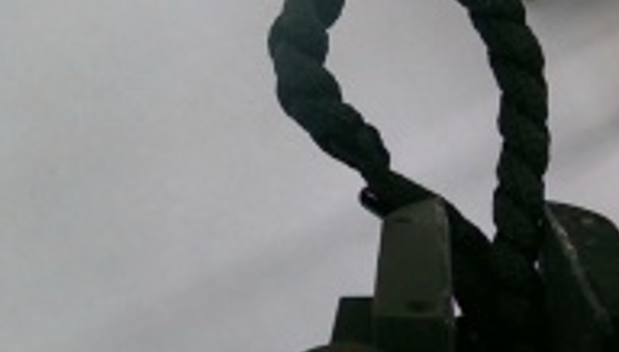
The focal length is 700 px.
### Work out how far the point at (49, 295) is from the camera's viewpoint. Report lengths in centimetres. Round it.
Seen from the camera, the point at (49, 295) lies at a depth of 19 centimeters.

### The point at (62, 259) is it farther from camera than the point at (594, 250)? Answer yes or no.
yes

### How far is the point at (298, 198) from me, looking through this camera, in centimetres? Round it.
From where the picture was taken, the point at (298, 198) is about 20 centimeters away.

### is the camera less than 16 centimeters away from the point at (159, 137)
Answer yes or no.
no

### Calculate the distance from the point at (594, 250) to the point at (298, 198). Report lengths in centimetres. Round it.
The vector from the point at (594, 250) to the point at (298, 198) has a length of 12 centimeters.

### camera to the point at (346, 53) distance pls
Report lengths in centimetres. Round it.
The depth at the point at (346, 53) is 21 centimeters.

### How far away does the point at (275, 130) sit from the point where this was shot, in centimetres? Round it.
From where the picture was taken, the point at (275, 130) is about 20 centimeters away.

